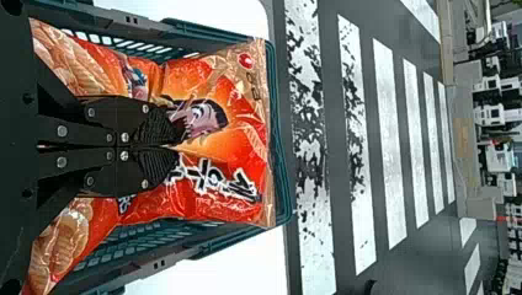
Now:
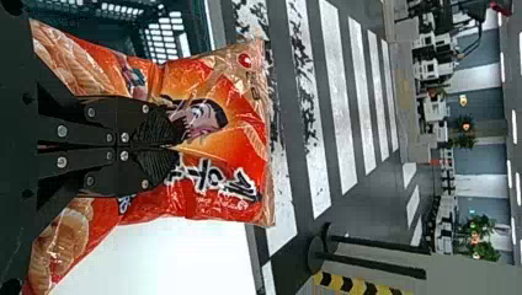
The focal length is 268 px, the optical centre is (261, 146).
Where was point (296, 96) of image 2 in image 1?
[344, 139]
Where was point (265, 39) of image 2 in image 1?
[316, 80]
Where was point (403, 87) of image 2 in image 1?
[461, 133]
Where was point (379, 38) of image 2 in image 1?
[436, 81]
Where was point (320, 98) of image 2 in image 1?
[370, 142]
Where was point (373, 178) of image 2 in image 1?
[425, 233]
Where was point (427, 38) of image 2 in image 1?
[491, 82]
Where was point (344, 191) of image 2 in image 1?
[391, 245]
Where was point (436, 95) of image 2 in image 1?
[501, 143]
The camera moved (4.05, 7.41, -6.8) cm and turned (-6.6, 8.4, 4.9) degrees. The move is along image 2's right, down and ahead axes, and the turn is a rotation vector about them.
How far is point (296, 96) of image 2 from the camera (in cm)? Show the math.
In image 1: (344, 139)
Lens distortion: small
Corrected for the turn = (344, 139) rotated by (6.6, -8.4, -4.9) degrees = (301, 103)
Shift in y = 103 - 96 = 7 px, too small to triangulate
Depth ≈ 236.8 cm
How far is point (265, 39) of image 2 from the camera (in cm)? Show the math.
In image 1: (316, 80)
Lens distortion: small
Corrected for the turn = (316, 80) rotated by (6.6, -8.4, -4.9) degrees = (270, 45)
Shift in y = 45 - 39 = 6 px, too small to triangulate
Depth ≈ 204.5 cm
